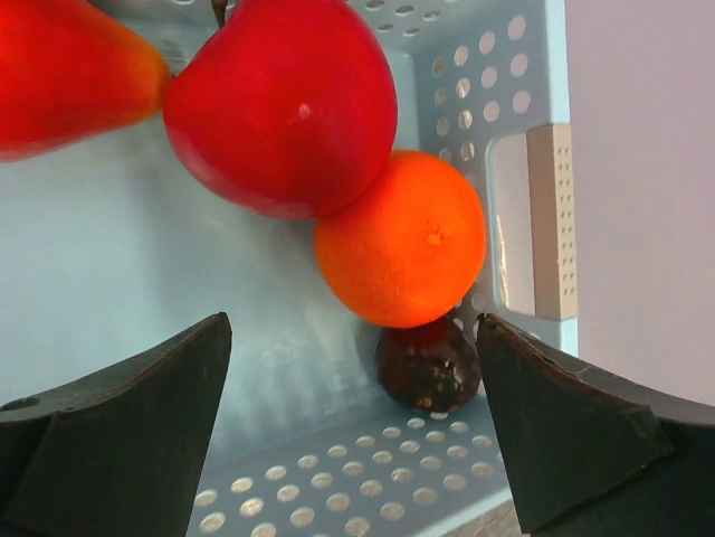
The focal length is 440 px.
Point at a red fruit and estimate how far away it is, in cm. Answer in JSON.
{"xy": [282, 111], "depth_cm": 12.7}
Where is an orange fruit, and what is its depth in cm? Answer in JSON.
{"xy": [400, 254], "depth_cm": 17.1}
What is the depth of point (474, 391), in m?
0.205
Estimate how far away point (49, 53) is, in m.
0.114
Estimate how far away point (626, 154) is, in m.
0.337
